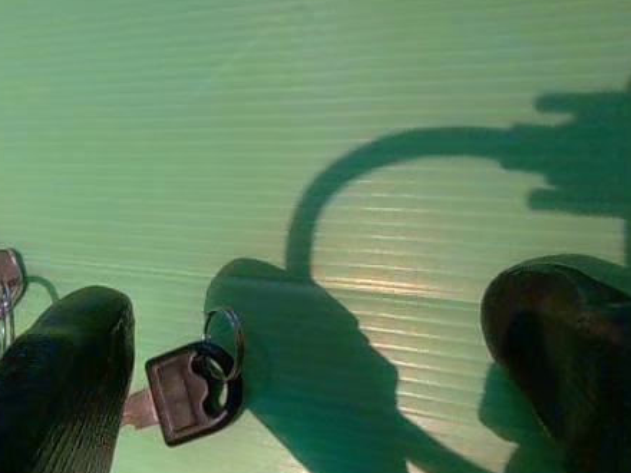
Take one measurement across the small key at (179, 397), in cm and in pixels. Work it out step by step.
Real span: about 1.8 cm
Endpoints: (164, 354), (195, 438)
Span in pixels = sqrt((195 - 164)^2 + (438 - 354)^2) = 90 px
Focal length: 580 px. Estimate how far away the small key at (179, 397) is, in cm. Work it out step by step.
Distance = focal length * real span / span in pixels = 580 * 1.8 / 90 = 11.6 cm
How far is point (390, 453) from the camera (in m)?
0.111
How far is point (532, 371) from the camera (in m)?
0.094
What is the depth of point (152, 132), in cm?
13.7
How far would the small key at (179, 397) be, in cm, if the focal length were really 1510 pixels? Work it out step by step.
Distance = focal length * real span / span in pixels = 1510 * 1.8 / 90 = 30.2 cm
